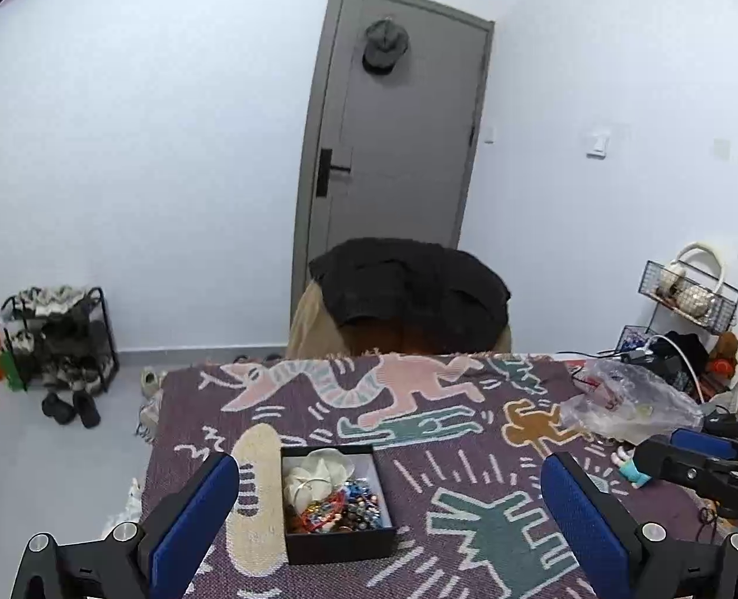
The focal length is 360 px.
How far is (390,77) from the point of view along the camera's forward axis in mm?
1523

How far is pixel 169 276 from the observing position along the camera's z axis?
160.1 cm

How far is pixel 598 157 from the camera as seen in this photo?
1018mm

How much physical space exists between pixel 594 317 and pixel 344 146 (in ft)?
4.251

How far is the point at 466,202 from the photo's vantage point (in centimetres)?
189.4

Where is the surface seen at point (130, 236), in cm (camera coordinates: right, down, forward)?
(-114.6, -34.4, 145.7)

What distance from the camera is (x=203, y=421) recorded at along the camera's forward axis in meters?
0.444

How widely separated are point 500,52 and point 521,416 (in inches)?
71.91

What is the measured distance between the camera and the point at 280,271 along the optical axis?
5.831 ft

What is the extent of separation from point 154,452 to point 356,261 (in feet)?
1.899

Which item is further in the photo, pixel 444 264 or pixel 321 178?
pixel 321 178

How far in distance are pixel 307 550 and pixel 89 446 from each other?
148.3 cm

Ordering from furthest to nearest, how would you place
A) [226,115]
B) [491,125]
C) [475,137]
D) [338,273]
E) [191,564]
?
1. [475,137]
2. [491,125]
3. [226,115]
4. [338,273]
5. [191,564]

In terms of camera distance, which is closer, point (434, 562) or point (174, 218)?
point (434, 562)

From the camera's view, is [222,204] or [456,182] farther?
[456,182]

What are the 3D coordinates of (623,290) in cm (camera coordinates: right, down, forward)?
(80.6, -5.5, 95.1)

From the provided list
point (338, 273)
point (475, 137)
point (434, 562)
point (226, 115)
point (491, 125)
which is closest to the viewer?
point (434, 562)

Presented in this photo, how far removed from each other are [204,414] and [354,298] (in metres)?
0.394

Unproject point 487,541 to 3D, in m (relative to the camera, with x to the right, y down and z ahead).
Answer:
(0.129, 0.262, 0.316)

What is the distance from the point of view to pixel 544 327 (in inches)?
51.70

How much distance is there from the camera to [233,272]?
170.3 centimetres

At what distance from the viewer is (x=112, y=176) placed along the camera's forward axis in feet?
4.330

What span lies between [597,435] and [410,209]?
4.980 ft
